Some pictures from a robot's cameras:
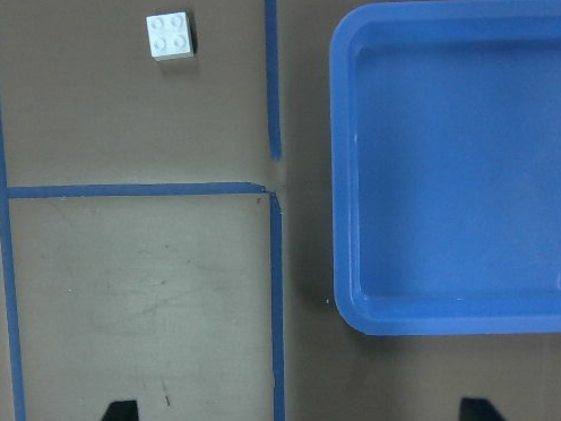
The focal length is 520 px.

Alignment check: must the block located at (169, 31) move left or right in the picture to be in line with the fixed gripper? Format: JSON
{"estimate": "right"}

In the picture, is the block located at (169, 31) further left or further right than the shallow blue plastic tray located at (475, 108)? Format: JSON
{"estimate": "left"}

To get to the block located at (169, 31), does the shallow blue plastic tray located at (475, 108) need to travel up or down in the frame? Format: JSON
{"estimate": "up"}

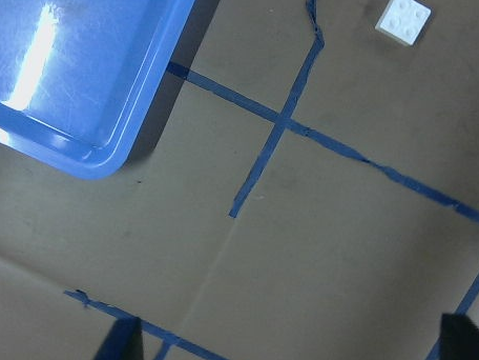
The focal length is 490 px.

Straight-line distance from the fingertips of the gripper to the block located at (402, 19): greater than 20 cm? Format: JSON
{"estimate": true}

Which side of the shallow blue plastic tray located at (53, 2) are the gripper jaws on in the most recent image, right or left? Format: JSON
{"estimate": "right"}

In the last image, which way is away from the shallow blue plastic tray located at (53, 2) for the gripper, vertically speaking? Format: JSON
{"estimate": "down"}

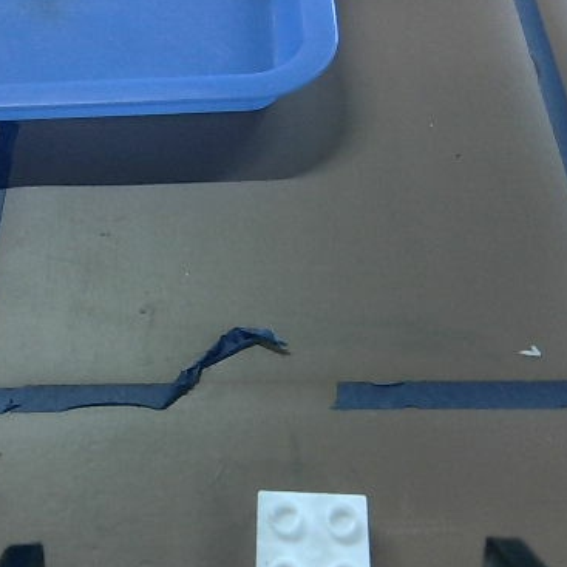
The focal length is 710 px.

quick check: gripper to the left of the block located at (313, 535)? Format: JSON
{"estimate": true}

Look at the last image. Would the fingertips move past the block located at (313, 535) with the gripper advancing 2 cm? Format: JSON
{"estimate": false}

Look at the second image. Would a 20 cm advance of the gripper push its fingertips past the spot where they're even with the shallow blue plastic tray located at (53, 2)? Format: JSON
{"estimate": false}

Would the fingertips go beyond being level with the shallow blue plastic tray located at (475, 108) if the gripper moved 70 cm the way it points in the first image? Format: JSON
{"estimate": true}

